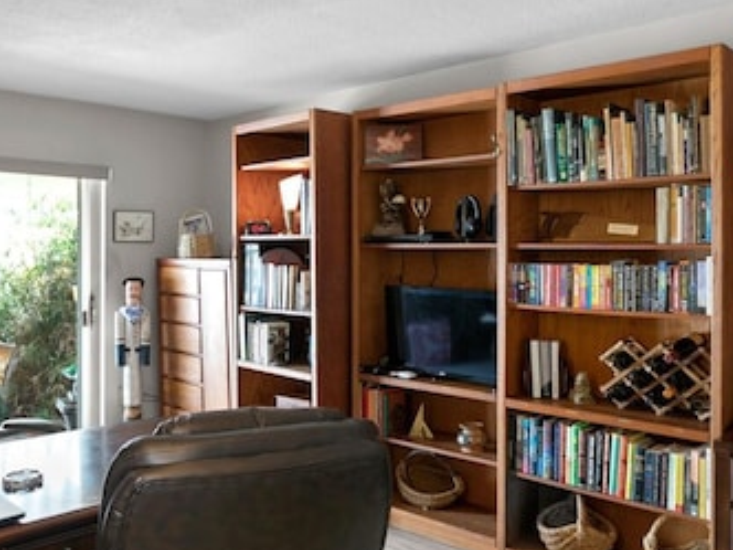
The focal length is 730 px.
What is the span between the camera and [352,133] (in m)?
3.93

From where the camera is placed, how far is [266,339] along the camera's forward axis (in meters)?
4.17

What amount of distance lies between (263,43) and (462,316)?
162 centimetres

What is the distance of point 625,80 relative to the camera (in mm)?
2956

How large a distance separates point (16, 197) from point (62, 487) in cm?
312

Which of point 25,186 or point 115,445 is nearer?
point 115,445

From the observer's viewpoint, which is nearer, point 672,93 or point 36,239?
point 672,93

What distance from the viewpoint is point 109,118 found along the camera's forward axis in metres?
4.89

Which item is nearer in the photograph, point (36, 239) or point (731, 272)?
point (731, 272)

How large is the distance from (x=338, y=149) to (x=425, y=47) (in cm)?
75

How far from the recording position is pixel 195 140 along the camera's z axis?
5365 millimetres

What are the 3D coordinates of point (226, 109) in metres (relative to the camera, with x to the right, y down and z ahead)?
(-0.97, -1.15, 5.00)

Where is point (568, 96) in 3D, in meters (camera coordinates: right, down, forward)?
(0.93, -0.82, 3.28)

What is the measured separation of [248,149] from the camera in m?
4.31

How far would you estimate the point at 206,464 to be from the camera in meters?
1.24

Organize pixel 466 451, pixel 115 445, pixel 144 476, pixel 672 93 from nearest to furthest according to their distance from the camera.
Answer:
pixel 144 476
pixel 115 445
pixel 672 93
pixel 466 451

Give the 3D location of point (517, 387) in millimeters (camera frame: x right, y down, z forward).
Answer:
(697, 513, 3352)

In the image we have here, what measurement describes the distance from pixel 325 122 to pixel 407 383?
56.1 inches

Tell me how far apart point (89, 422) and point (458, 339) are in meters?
2.78

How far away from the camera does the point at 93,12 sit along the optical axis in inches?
114

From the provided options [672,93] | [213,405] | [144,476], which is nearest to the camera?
[144,476]

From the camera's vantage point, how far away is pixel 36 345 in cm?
486

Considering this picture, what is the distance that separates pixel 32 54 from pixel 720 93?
10.2 feet
